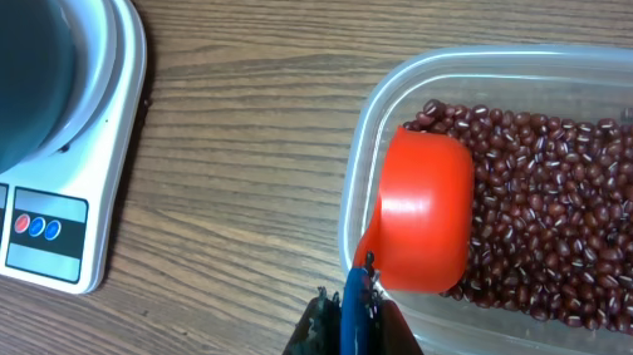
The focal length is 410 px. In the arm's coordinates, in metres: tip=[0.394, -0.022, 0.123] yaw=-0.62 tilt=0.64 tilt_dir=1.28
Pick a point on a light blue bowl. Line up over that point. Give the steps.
Light blue bowl: at (21, 55)
Where the gripper would land: (365, 320)
Offset right in the image ≈ -0.198 m
Offset up in the image ≈ 0.113 m
Image right, in the arm's axes = (cos(yaw), sin(yaw)) = (cos(-0.62), sin(-0.62)) = (0.814, -0.581)
Image up, in the arm's axes = (-sin(yaw), cos(yaw)) = (0.581, 0.814)
Move = offset right × image right + offset up × image up = -0.198 × (0.814, -0.581) + 0.113 × (0.581, 0.814) = (-0.096, 0.207) m
Target = tip + move = (0.394, -0.022) + (-0.096, 0.207) = (0.298, 0.185) m
Length of the move = √((-0.096)² + 0.207²) = 0.228 m
Lined up before moving (within 0.02 m)? 0.228 ≥ 0.02, so no
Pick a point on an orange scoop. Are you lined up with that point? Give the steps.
Orange scoop: at (415, 237)
Where the gripper would land: (365, 320)
Offset right in the image ≈ 0.007 m
Offset up in the image ≈ 0.020 m
Image right, in the arm's axes = (cos(yaw), sin(yaw)) = (cos(-0.62), sin(-0.62)) = (0.814, -0.581)
Image up, in the arm's axes = (-sin(yaw), cos(yaw)) = (0.581, 0.814)
Move = offset right × image right + offset up × image up = 0.007 × (0.814, -0.581) + 0.020 × (0.581, 0.814) = (0.017, 0.012) m
Target = tip + move = (0.394, -0.022) + (0.017, 0.012) = (0.411, -0.010) m
Length of the move = √(0.017² + 0.012²) = 0.021 m
Lined up (within 0.02 m)? 0.021 ≥ 0.02, so no
